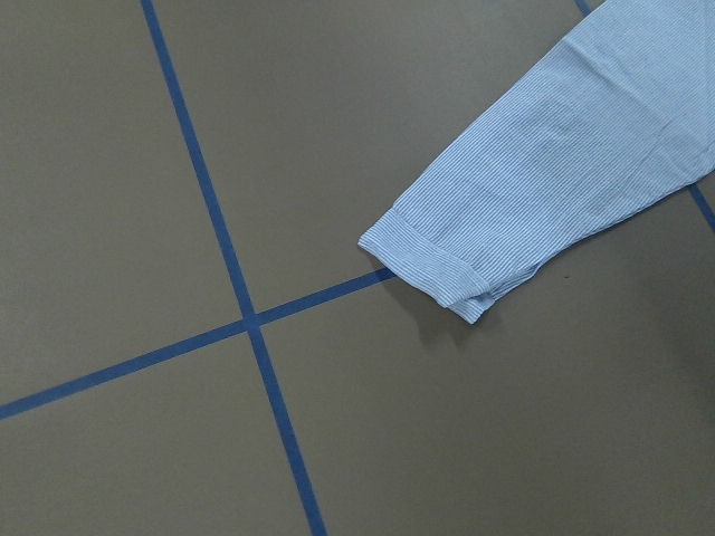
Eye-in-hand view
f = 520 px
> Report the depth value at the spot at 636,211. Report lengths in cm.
Approx. 45.1cm
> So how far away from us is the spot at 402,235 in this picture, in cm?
Approx. 43.3cm
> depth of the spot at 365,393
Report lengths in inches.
Approx. 15.8in
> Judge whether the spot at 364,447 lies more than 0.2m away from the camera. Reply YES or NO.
YES
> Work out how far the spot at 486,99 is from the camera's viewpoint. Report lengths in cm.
Approx. 47.9cm
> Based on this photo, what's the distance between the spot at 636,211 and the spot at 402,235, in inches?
Approx. 8.1in
